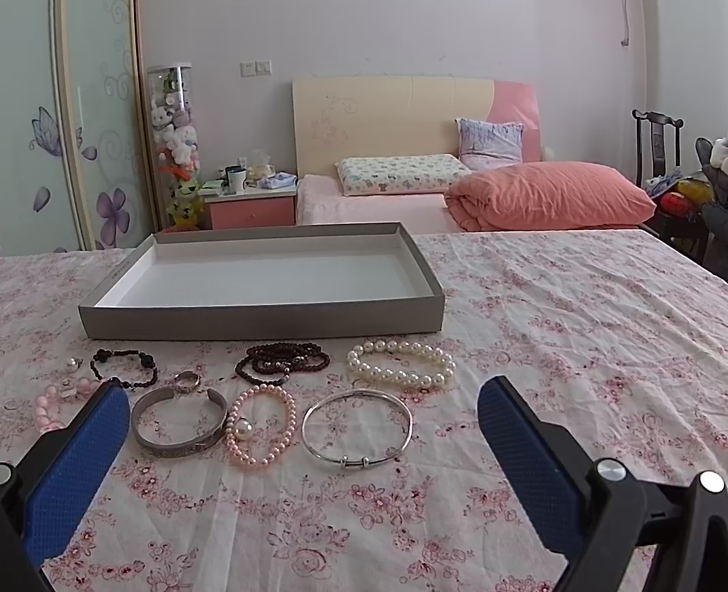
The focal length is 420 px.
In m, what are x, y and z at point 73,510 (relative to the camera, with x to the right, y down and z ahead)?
(-0.059, 0.047, 0.064)

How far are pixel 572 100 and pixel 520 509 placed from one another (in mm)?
2864

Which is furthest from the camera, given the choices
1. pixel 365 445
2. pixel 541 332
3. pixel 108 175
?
pixel 108 175

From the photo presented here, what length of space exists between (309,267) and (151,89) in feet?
6.61

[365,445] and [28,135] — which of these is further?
[28,135]

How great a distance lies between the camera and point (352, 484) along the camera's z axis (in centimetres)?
21.6

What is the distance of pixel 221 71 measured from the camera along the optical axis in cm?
198.8

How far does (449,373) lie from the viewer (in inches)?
11.67

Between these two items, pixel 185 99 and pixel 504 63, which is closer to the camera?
pixel 185 99

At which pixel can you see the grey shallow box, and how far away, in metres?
(262,315), 0.329 metres

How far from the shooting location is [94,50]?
1.36 metres

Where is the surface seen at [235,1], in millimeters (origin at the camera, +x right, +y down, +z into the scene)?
(-659, -1623, 1821)

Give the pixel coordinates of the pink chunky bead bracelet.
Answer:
(47, 410)

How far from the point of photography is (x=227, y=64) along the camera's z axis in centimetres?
197.9

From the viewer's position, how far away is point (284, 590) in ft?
0.51

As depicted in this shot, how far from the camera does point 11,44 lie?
0.82 m

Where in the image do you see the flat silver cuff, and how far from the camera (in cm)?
(180, 424), 24.9 cm

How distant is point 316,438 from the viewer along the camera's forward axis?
24.8cm

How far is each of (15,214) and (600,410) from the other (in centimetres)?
152.3

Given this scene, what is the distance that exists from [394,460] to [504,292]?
0.820ft
